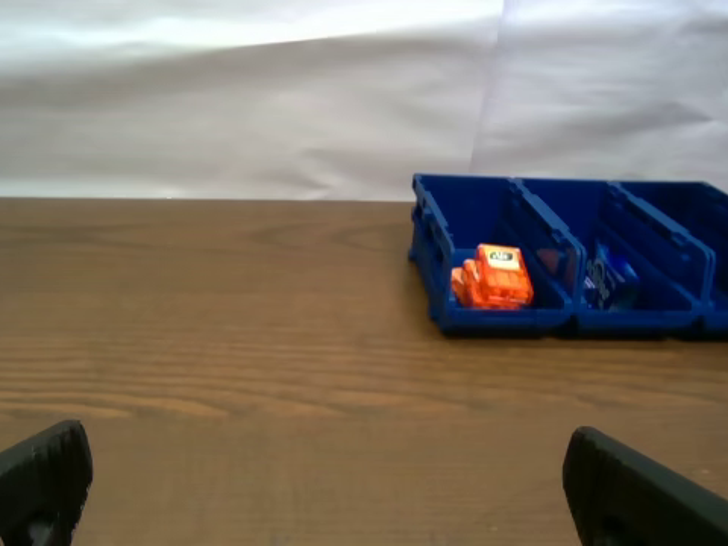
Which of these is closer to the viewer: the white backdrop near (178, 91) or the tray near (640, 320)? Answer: Should be the tray.
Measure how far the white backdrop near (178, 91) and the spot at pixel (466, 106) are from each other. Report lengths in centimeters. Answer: It's about 32.6 cm.
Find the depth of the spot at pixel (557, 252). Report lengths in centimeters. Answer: Its depth is about 40.0 cm.
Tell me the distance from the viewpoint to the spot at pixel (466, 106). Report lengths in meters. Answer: I'd say 0.572 m.
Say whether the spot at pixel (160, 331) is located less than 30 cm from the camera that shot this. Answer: No
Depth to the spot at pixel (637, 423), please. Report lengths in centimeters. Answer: 34.4 cm from the camera.
